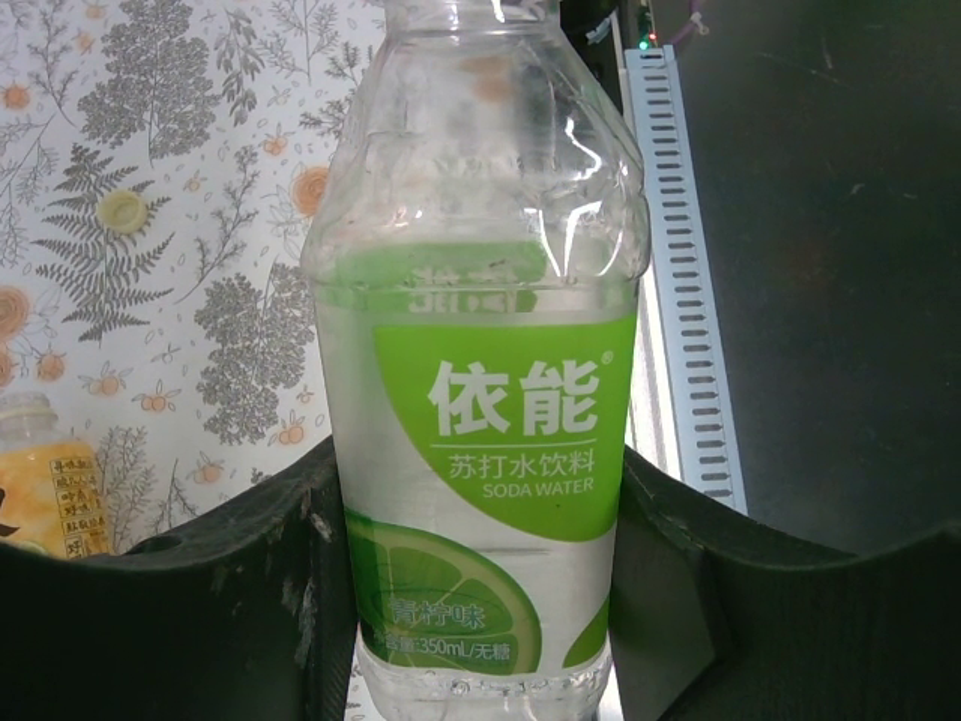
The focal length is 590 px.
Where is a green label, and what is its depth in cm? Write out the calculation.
Location: (512, 409)
Opposite edges: (410, 437), (623, 427)
Apparent span = √((623 - 410)² + (437 - 427)²) = 213 px
True span ≈ 3.5 cm
Depth = focal length · true span / apparent span = 590 · 3.5 / 213 = 9.7 cm
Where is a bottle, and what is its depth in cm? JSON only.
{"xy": [478, 244], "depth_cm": 8.1}
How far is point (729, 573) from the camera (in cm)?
6.7
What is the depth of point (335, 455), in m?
0.109
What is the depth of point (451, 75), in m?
0.085
